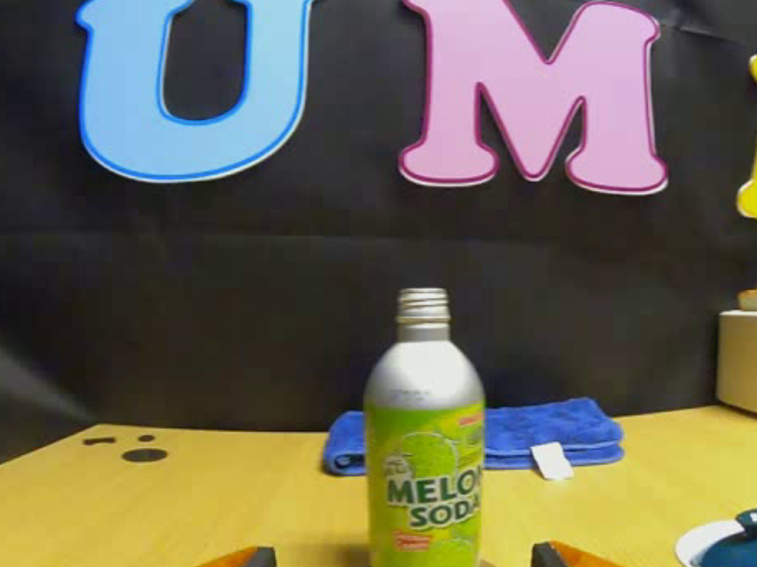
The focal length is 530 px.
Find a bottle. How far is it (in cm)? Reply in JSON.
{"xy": [421, 386], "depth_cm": 24.4}
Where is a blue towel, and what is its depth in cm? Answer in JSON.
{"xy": [568, 422], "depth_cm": 56.7}
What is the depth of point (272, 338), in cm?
62.7
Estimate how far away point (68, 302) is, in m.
0.595
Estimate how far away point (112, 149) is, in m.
0.561
